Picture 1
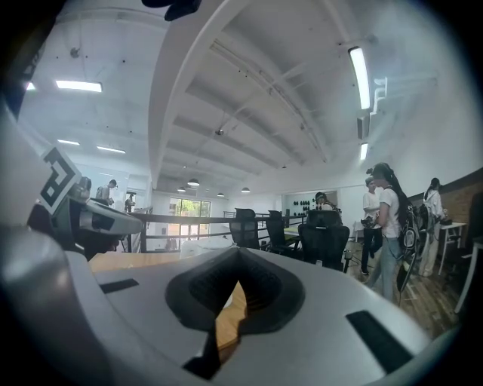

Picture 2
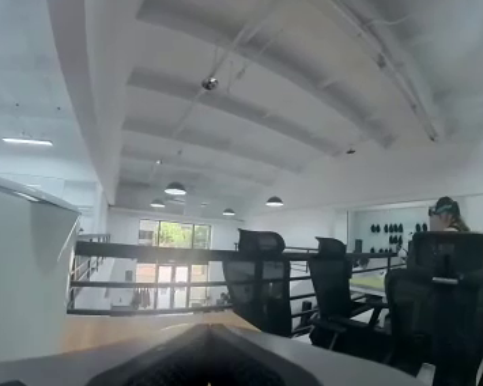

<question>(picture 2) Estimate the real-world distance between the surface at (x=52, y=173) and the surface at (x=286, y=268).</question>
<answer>About 586 centimeters</answer>
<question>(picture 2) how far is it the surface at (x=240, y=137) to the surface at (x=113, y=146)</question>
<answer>About 316 centimeters</answer>
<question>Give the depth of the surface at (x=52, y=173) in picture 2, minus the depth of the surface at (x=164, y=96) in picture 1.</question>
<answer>321 centimeters</answer>
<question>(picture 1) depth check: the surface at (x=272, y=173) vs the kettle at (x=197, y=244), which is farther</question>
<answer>The surface at (x=272, y=173)</answer>
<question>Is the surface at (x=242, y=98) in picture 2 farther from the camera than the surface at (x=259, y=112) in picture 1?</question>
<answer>Yes</answer>
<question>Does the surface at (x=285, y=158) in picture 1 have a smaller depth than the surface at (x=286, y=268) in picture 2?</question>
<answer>No</answer>
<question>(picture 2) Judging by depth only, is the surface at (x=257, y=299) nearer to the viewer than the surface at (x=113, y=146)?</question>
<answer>Yes</answer>
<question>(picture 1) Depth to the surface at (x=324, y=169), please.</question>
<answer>About 450 centimeters</answer>
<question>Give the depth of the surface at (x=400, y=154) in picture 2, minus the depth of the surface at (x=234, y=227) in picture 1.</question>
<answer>293 centimeters</answer>
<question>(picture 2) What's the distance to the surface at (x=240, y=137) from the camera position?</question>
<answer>About 522 centimeters</answer>
